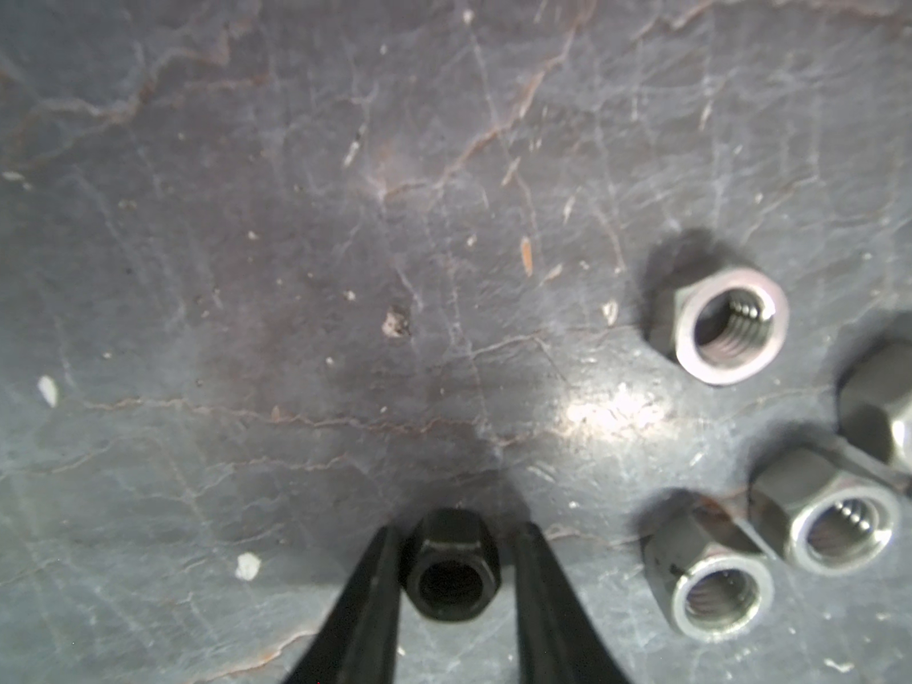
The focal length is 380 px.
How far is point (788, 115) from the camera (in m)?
0.073
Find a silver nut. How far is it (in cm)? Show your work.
Pixel: (723, 319)
Edge pixels: (702, 278), (741, 380)
Apparent size = sqrt((741 - 702)^2 + (380 - 278)^2) = 109 px
Physical size ≈ 2.2 cm
Distance from the camera = focal length * physical size / apparent size = 380 * 2.2 / 109 = 7.7 cm
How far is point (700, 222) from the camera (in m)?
0.077
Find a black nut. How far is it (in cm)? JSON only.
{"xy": [449, 554], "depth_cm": 8.4}
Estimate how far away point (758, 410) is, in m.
0.088
